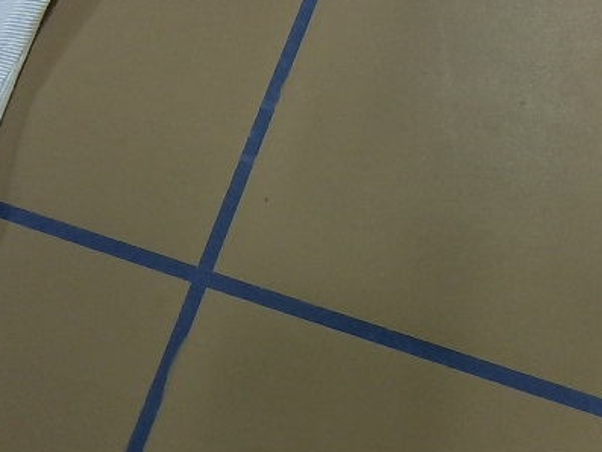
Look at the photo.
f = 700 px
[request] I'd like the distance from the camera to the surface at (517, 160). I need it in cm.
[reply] That's 42.3 centimetres.
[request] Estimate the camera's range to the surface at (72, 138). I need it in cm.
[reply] Around 46.9 centimetres.
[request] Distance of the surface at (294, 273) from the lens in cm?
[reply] I'd say 43.0 centimetres.
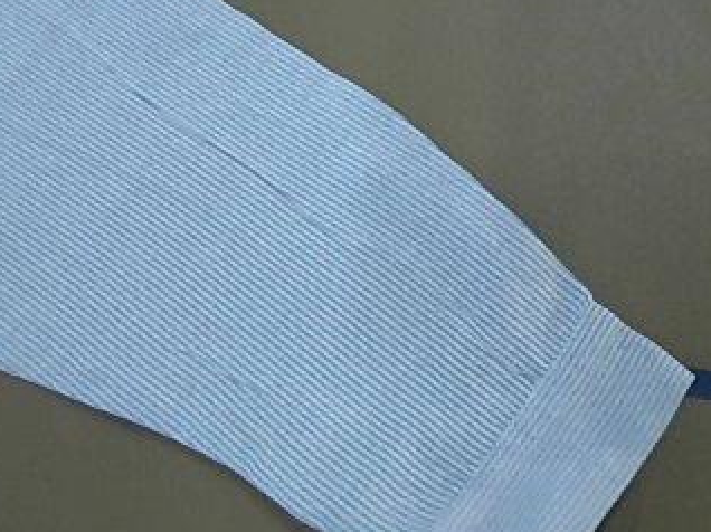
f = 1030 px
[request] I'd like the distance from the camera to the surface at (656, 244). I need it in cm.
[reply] That's 36.6 centimetres.
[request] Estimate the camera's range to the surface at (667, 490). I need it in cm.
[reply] Around 34.6 centimetres.
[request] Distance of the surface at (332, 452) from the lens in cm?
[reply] I'd say 37.4 centimetres.
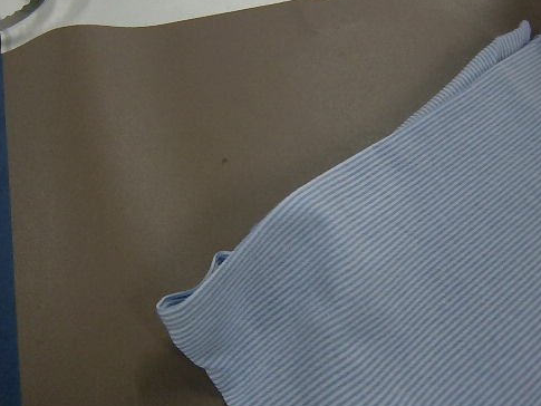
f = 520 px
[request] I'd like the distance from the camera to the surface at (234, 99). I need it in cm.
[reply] That's 31.0 centimetres.
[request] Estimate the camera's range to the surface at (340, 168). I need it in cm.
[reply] Around 27.2 centimetres.
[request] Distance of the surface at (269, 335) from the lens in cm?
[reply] I'd say 23.9 centimetres.
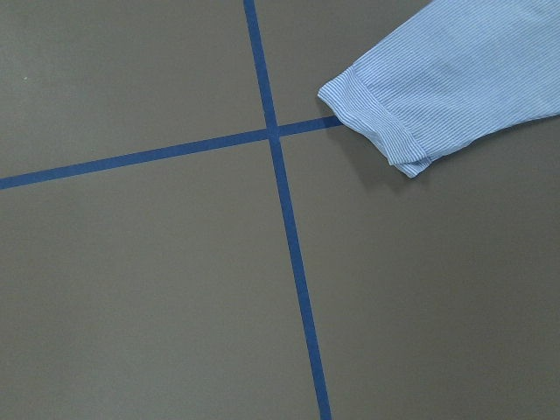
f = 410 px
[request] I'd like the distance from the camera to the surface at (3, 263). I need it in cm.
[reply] That's 37.4 centimetres.
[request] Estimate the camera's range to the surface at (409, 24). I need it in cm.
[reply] Around 37.2 centimetres.
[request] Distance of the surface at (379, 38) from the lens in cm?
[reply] I'd say 37.4 centimetres.
